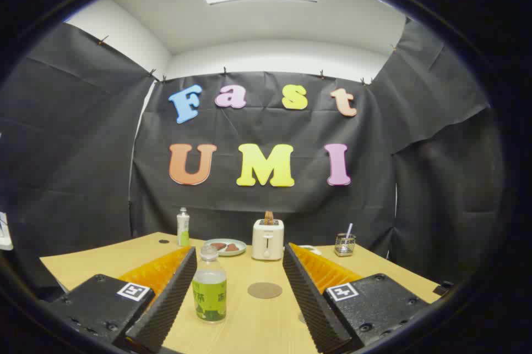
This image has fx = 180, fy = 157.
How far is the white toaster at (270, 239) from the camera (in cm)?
66.2
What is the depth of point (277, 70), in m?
1.18
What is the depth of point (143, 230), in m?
0.96
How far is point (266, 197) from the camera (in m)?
0.96
